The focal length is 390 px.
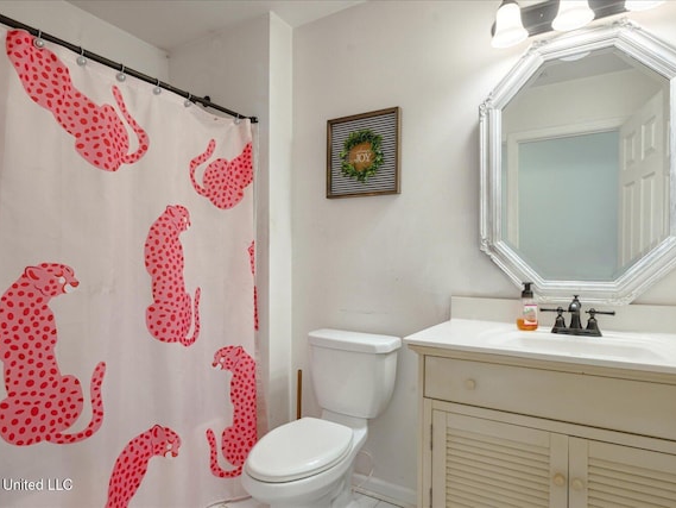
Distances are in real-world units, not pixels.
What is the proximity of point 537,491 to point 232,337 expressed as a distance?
4.46ft

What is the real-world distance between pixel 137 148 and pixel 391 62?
3.97 feet

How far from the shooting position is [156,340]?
1.60 meters

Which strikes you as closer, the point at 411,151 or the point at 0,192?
the point at 0,192

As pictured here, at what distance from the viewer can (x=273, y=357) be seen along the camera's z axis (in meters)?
2.06

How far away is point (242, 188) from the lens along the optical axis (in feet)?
6.44

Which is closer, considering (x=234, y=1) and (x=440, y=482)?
(x=440, y=482)

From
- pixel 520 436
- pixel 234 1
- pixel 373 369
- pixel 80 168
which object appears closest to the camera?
pixel 520 436

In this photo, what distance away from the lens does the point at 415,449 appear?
178 centimetres

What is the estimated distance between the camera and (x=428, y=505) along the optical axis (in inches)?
49.8

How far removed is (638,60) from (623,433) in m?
1.25

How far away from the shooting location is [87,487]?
1.40 metres

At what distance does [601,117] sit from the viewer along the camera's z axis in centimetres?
143

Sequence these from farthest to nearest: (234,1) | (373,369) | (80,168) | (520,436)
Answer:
(234,1) → (373,369) → (80,168) → (520,436)

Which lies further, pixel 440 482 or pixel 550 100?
pixel 550 100

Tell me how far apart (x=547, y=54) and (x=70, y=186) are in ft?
5.96

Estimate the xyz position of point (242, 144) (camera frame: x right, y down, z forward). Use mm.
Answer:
(-475, -548, 1985)

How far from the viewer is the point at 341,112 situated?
204 cm

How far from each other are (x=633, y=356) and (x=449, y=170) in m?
0.97

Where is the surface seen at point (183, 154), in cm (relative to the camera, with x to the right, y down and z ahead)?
(-67, -43, 172)

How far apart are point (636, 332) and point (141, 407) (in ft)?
6.06

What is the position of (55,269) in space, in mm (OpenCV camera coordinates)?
(-938, 51, 1330)

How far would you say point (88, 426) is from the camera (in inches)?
55.3
